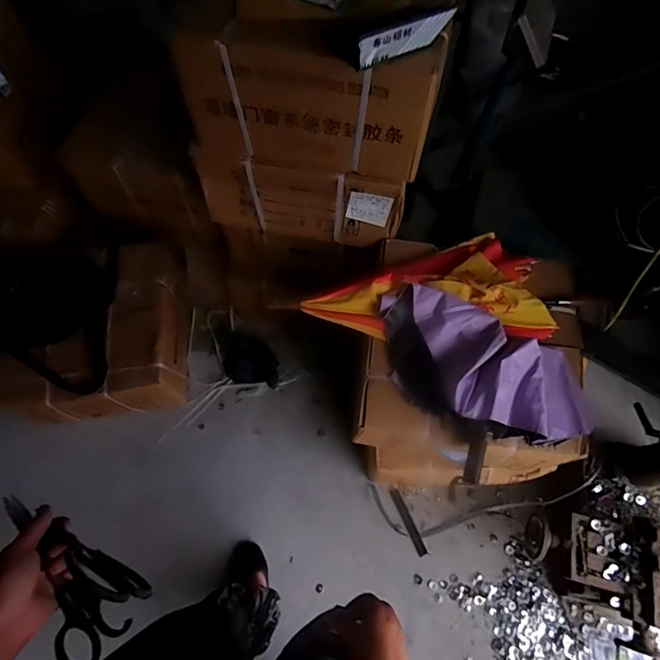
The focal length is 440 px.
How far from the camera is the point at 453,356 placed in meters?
0.947

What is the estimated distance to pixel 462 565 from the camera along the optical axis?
1.276 metres

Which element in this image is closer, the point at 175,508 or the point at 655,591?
the point at 655,591

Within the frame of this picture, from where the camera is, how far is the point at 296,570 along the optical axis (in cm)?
126.0

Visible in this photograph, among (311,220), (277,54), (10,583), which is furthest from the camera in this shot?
(311,220)

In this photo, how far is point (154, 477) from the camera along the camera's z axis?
134.3 cm

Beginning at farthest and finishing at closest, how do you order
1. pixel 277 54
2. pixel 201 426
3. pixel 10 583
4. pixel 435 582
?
1. pixel 201 426
2. pixel 435 582
3. pixel 277 54
4. pixel 10 583

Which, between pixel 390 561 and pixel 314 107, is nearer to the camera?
pixel 314 107

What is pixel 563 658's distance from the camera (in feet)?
3.914

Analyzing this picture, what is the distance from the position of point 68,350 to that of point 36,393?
0.692 feet

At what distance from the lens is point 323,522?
1.318 meters

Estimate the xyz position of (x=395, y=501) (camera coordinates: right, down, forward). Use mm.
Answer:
(201, 529, 1345)

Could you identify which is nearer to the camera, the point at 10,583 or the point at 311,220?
the point at 10,583

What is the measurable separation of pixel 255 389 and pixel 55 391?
1.925 ft

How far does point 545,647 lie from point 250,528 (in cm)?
88.4

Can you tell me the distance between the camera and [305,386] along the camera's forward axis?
1.477 meters

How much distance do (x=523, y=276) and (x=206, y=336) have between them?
3.577 feet

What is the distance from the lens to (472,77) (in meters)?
1.697

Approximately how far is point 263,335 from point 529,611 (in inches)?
45.47

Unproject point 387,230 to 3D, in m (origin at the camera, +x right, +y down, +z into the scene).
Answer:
(0.144, -0.247, 1.081)

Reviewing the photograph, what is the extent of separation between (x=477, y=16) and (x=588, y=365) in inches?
51.19

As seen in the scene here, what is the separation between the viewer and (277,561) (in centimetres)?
126.5

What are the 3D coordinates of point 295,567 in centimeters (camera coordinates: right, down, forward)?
(-10.1, 68.9, 126.5)
